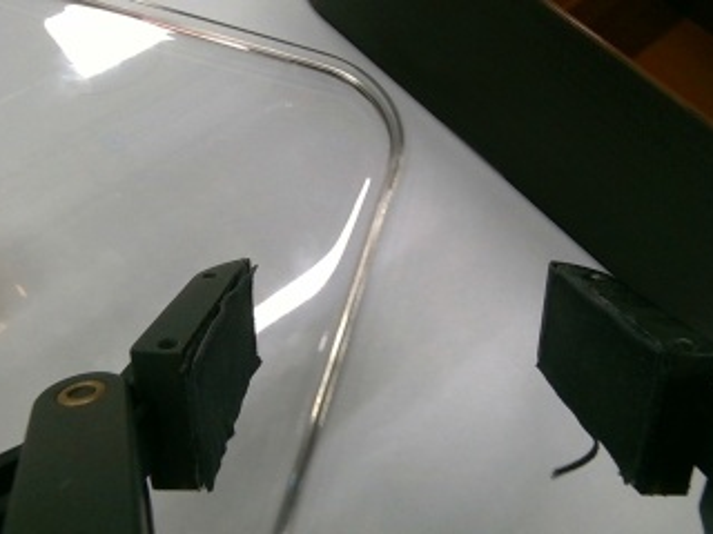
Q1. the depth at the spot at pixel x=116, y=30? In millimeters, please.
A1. 194 millimeters

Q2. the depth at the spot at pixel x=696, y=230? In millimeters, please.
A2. 130 millimeters

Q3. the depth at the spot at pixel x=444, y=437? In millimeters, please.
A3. 143 millimeters

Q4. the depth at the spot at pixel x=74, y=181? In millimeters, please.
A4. 167 millimeters

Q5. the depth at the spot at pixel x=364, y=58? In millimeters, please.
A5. 196 millimeters

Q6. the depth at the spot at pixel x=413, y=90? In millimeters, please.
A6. 186 millimeters

